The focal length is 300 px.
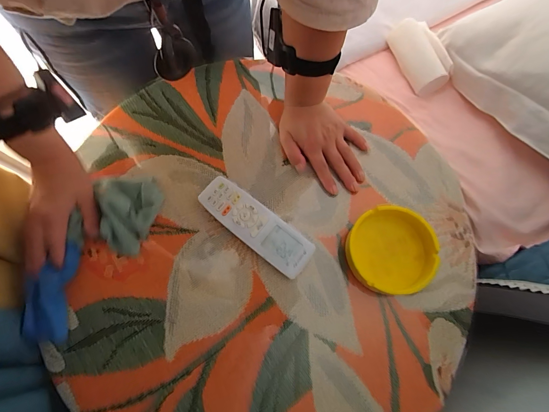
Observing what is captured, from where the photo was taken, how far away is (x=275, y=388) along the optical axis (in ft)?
1.104

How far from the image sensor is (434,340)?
0.353 m

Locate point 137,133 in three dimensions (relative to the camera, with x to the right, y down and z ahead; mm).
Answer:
(-204, -109, 451)

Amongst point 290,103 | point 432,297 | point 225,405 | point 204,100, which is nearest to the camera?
point 225,405

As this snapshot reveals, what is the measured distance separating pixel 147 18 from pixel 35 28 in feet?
0.485

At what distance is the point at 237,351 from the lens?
349 mm

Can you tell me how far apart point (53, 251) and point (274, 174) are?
0.291m

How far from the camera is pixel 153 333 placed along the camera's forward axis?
0.358 meters

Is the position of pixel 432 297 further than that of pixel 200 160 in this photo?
No

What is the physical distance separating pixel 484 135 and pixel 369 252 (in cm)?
29.0

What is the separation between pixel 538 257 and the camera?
14.72 inches

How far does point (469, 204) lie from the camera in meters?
0.426

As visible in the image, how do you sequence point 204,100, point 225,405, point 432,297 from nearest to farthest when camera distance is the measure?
point 225,405
point 432,297
point 204,100

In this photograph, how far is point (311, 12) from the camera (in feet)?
0.950

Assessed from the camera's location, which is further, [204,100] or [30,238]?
[204,100]

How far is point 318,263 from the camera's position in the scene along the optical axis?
38.3cm

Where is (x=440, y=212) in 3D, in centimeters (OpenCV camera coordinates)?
(22.3, 0.8, 40.5)

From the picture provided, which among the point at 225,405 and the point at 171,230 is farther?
the point at 171,230

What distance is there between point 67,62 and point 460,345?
65.7cm

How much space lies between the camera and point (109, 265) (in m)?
0.385

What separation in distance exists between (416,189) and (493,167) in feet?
0.464

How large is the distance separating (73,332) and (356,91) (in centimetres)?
50.8

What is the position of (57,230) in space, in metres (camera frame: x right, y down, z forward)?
(-0.261, 0.030, 0.362)
